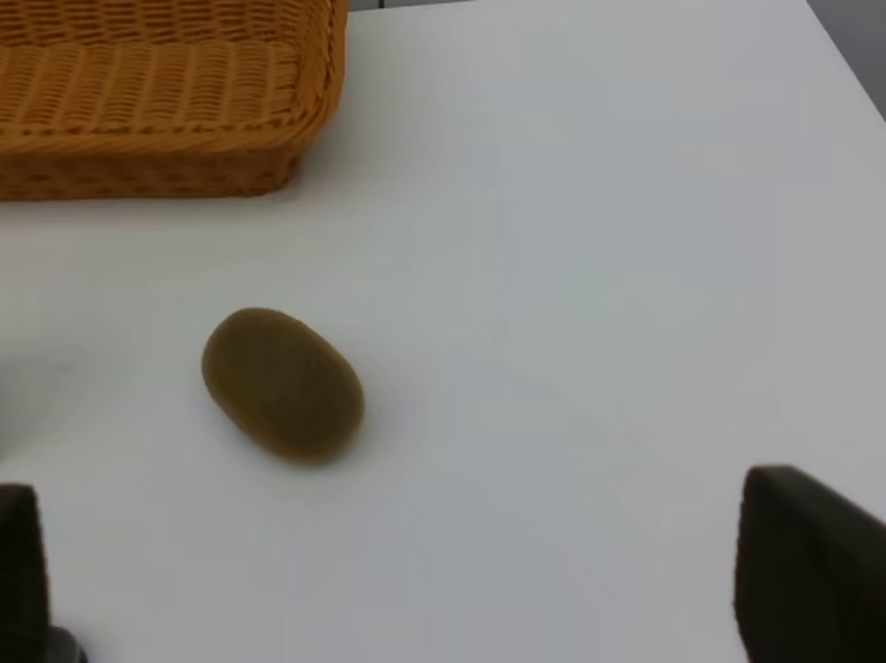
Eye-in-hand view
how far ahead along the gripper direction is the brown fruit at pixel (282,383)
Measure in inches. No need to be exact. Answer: About 11 inches.
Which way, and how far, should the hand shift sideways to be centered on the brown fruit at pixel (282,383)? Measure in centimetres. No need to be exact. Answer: Left: 3 centimetres.
